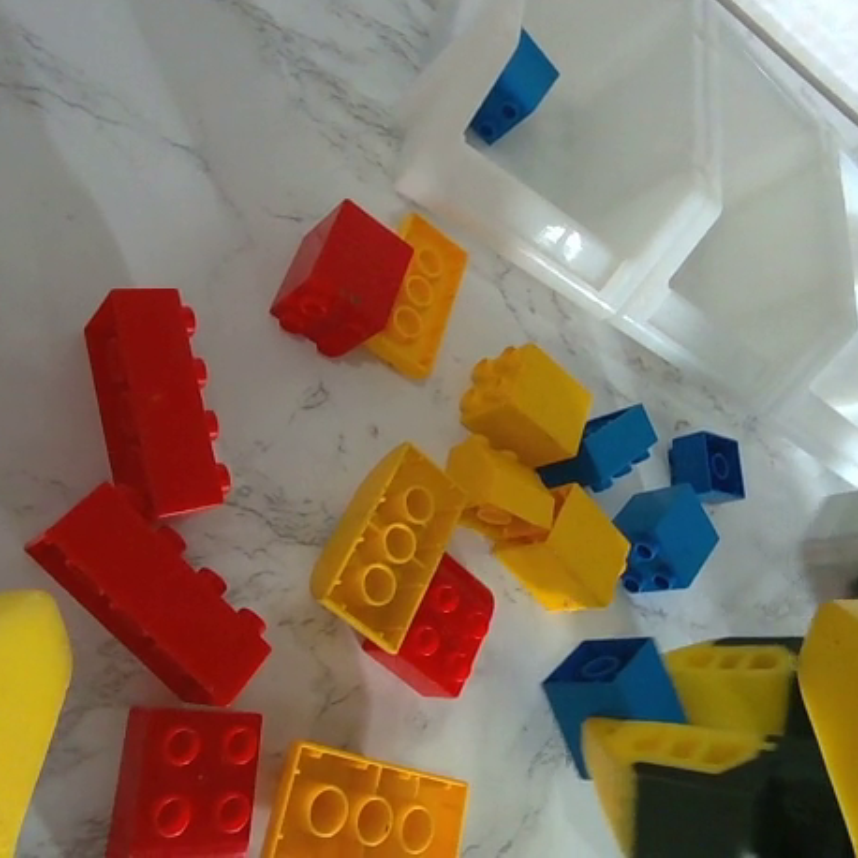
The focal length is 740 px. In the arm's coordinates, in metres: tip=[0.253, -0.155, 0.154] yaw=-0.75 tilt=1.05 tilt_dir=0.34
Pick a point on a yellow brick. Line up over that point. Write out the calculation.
Yellow brick: pixel (523, 399)
Spot straight below the gripper: (134, 652)
Error right in the image ≈ 0.129 m
Error up in the image ≈ 0.097 m
Image right, in the arm's axes = (cos(yaw), sin(yaw)) = (cos(-0.75), sin(-0.75)) = (0.732, -0.682)
Image up, in the arm's axes = (-sin(yaw), cos(yaw)) = (0.682, 0.732)
Move = error right × image right + error up × image up = 0.129 × (0.732, -0.682) + 0.097 × (0.682, 0.732) = (0.161, -0.017) m
Target = tip + move = (0.253, -0.155) + (0.161, -0.017) = (0.414, -0.172) m
Distance to move = √(0.161² + (-0.017)²) = 0.162 m
Lined up before the move (within 0.02 m)? 0.162 ≥ 0.02, so no
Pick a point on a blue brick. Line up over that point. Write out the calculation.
Blue brick: pixel (613, 679)
Spot straight below the gripper: (134, 652)
Error right in the image ≈ 0.148 m
Error up in the image ≈ -0.004 m
Image right, in the arm's axes = (cos(yaw), sin(yaw)) = (cos(-0.75), sin(-0.75)) = (0.732, -0.682)
Image up, in the arm's axes = (-sin(yaw), cos(yaw)) = (0.682, 0.732)
Move = error right × image right + error up × image up = 0.148 × (0.732, -0.682) + (-0.004) × (0.682, 0.732) = (0.106, -0.104) m
Target = tip + move = (0.253, -0.155) + (0.106, -0.104) = (0.359, -0.259) m
Distance to move = √(0.106² + (-0.104)²) = 0.148 m
Lined up before the move (within 0.02 m)? 0.148 ≥ 0.02, so no
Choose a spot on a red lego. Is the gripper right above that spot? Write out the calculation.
Red lego: pixel (340, 291)
Spot straight below the gripper: (134, 652)
Error right in the image ≈ 0.047 m
Error up in the image ≈ 0.116 m
Image right, in the arm's axes = (cos(yaw), sin(yaw)) = (cos(-0.75), sin(-0.75)) = (0.732, -0.682)
Image up, in the arm's axes = (-sin(yaw), cos(yaw)) = (0.682, 0.732)
Move = error right × image right + error up × image up = 0.047 × (0.732, -0.682) + 0.116 × (0.682, 0.732) = (0.114, 0.053) m
Target = tip + move = (0.253, -0.155) + (0.114, 0.053) = (0.367, -0.102) m
Distance to move = √(0.114² + 0.053²) = 0.126 m
Lined up (within 0.02 m)? 0.126 ≥ 0.02, so no
